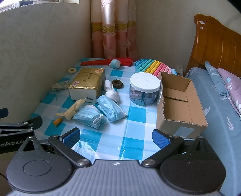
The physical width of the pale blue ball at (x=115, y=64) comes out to 5 cm.
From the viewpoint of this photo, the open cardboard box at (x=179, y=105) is 35 cm away.
